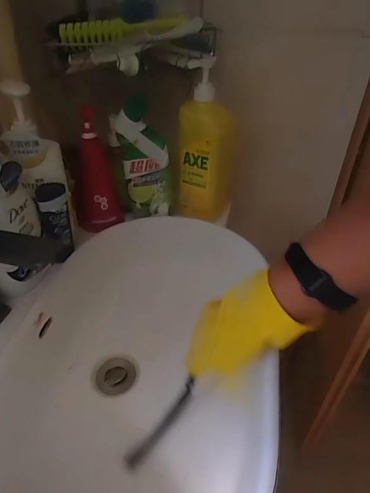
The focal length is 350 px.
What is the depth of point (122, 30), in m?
0.475
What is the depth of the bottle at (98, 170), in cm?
61.3
